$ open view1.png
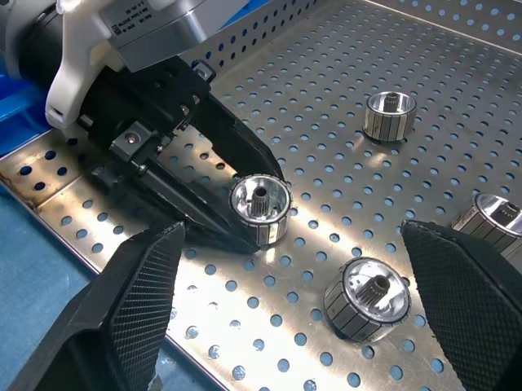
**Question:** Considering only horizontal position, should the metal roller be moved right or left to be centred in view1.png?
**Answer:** left

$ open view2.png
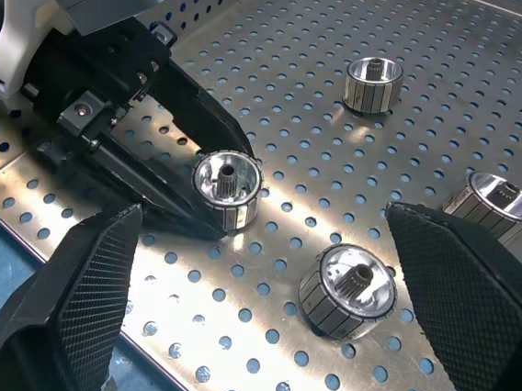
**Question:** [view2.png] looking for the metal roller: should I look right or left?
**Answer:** right

